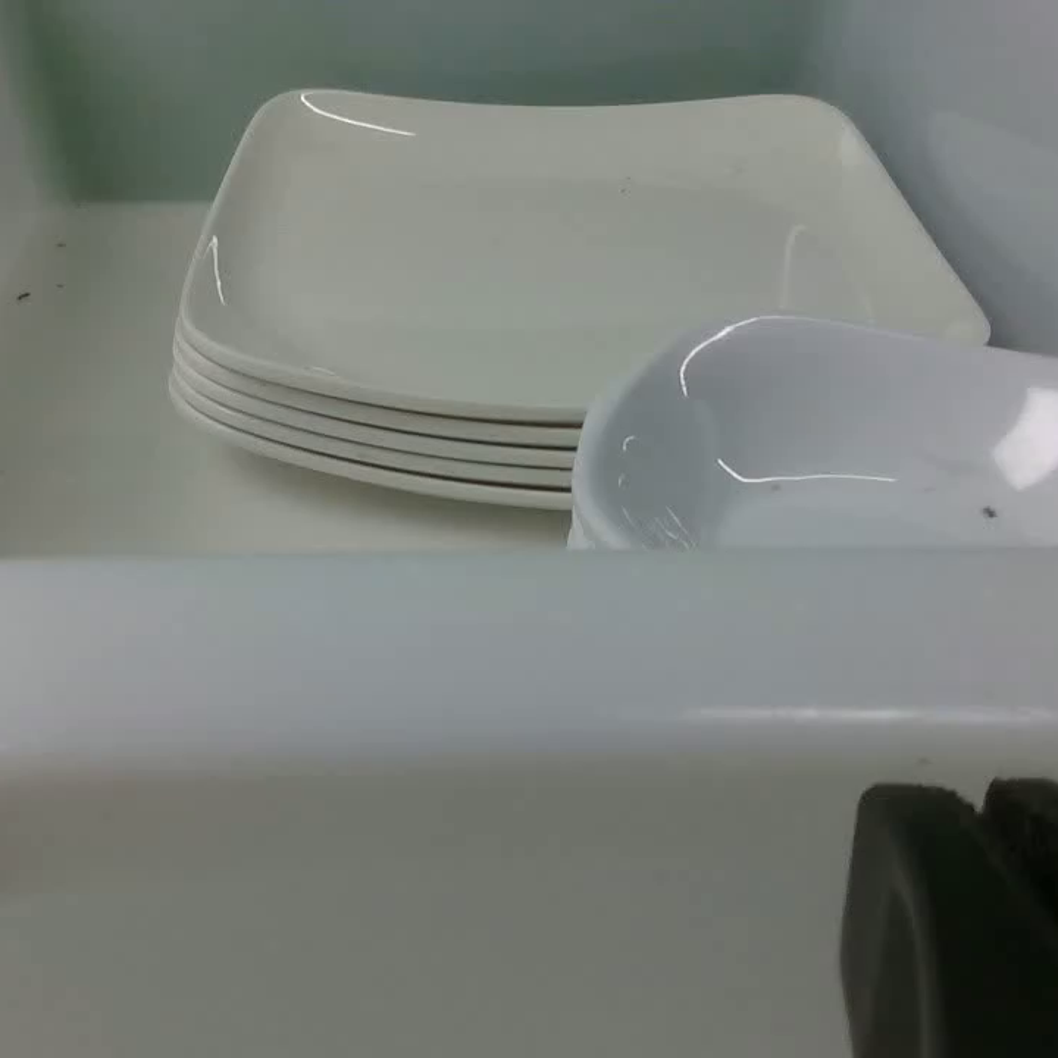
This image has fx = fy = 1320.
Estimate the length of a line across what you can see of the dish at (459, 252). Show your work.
Real span: about 23.9 cm
Edges: (196, 255), (944, 262)
Span in the image = sqrt((944 - 196)^2 + (262 - 255)^2) = 748 px
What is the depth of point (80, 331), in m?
0.499
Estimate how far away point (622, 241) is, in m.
0.478
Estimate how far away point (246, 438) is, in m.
0.383
